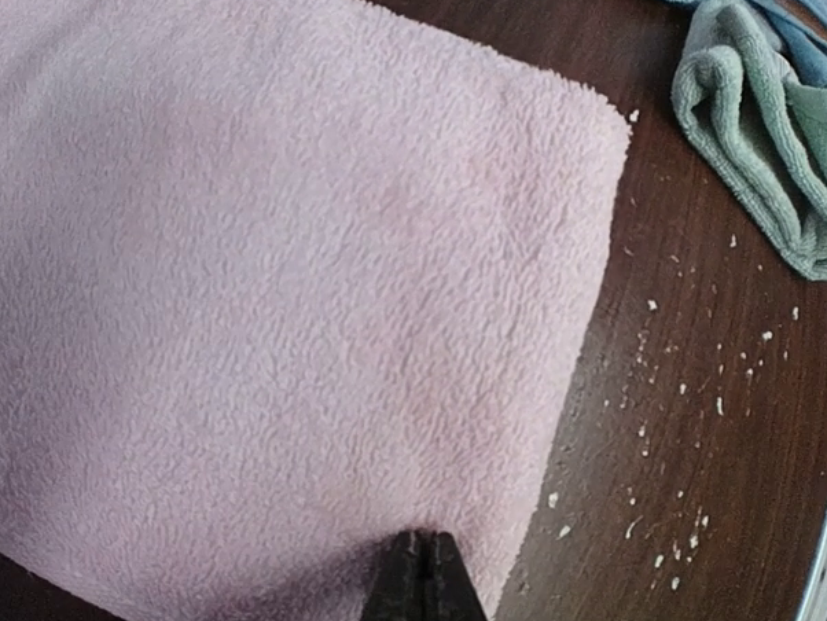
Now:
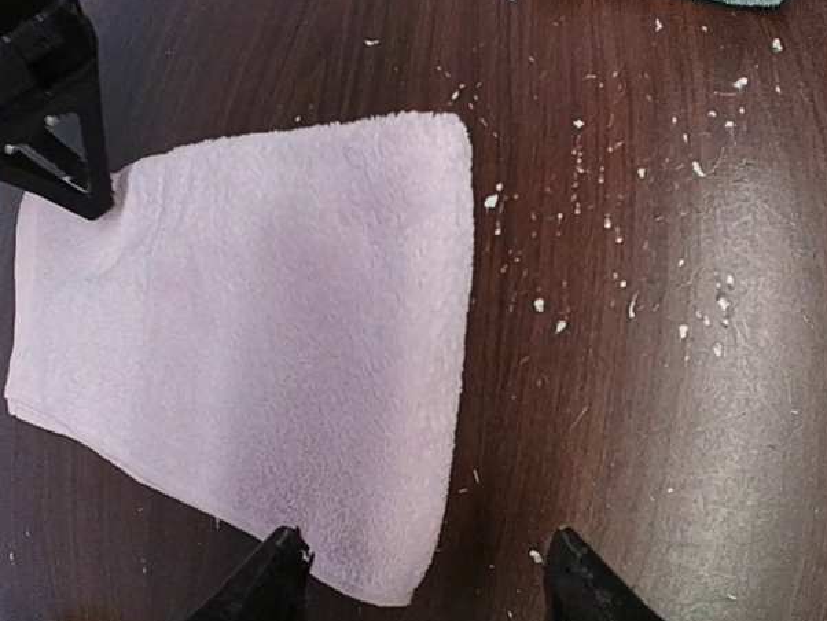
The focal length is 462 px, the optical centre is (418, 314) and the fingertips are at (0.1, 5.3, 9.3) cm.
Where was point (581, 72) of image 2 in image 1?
[669, 248]
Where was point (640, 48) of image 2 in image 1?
[716, 256]
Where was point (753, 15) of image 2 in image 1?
[790, 277]
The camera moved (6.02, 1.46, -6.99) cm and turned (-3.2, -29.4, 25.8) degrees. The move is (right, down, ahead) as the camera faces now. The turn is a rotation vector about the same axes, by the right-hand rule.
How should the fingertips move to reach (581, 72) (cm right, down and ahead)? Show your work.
Match in image 1: (669, 248)
Lens distortion: noticeable, but triangulation still works here
With the camera's turn undone = (669, 248) rotated by (3.2, 29.4, -25.8) degrees = (1034, -68)
Shift in x = 1034 − 581 = 453 px
Pixels from centre = 1034 − 418 = 616 px
Depth = (focal length × move right − pixels from centre × move ahead) ÷ shift = (462 × 6.02 − 616 × (-6.99)) ÷ 453 = (2781.24 − (-4305.84)) ÷ 453 = 7087.08 ÷ 453 = 15.6 cm
Right of the camera ≈ 6.4 cm
Down from the camera ≈ -9.4 cm
Offset = (right, down, depth) − fingertips = (6.4, -9.4, 15.6) − (0.1, 5.3, 9.3) = (6.3, -14.7, 6.3) cm
Is that point where the fingertips would close? no
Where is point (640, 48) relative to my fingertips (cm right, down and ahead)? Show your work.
Match in image 1: (716, 256)
Lens distortion: noticeable, but triangulation still works here
With the camera's turn undone = (716, 256) rotated by (3.2, 29.4, -25.8) degrees = (1160, -123)
Shift in x = 1160 − 640 = 520 px
Pixels from centre = 1160 − 418 = 742 px
Depth = (focal length × move right − pixels from centre × move ahead) ÷ shift = (462 × 6.02 − 742 × (-6.99)) ÷ 520 = (2781.24 − (-5186.58)) ÷ 520 = 7967.82 ÷ 520 = 15.3 cm
Right of the camera ≈ 9.1 cm
Down from the camera ≈ -10.9 cm
Offset = (right, down, depth) − fingertips = (9.1, -10.9, 15.3) − (0.1, 5.3, 9.3) = (9.0, -16.2, 6.0) cm
Is that point where the fingertips would close? no
